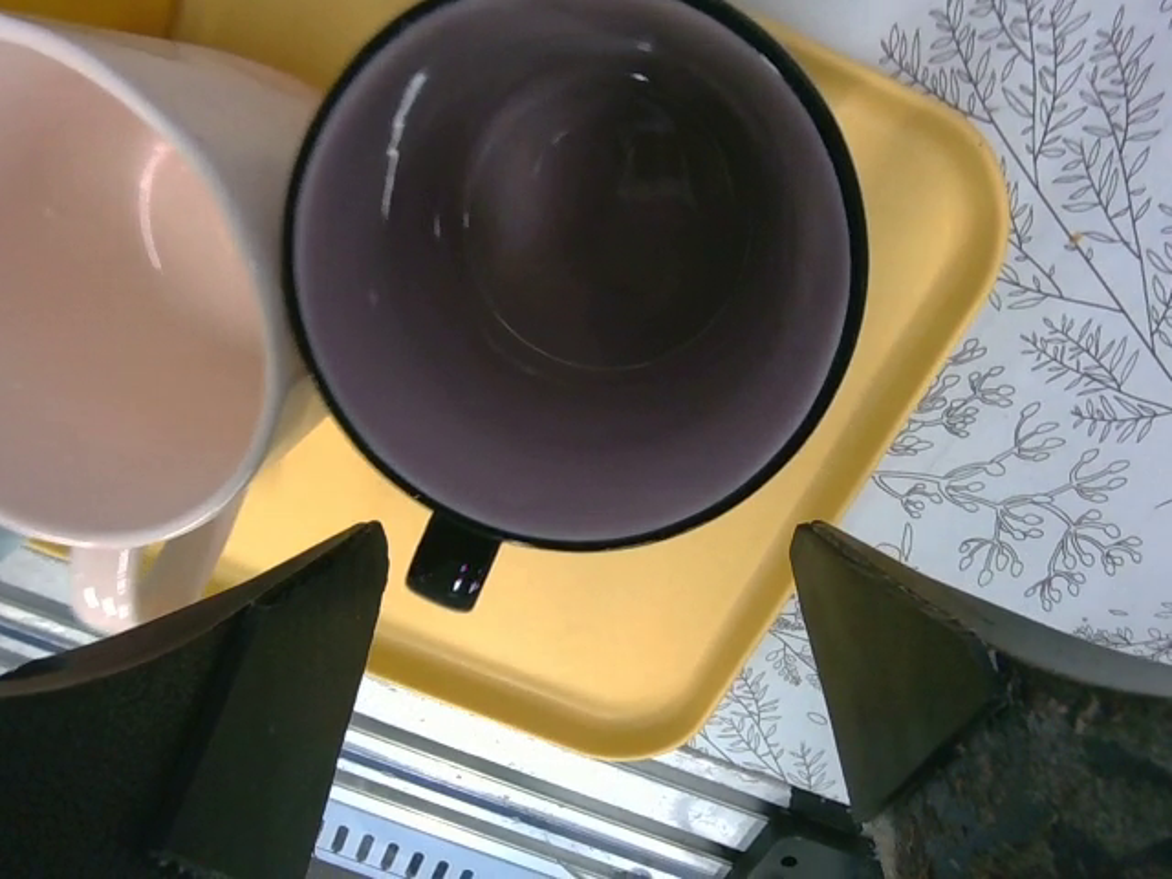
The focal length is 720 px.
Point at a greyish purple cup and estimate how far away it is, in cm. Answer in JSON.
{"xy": [575, 229], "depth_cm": 17.7}
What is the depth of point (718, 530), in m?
0.220
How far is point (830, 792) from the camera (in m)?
0.266
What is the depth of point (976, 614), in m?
0.092
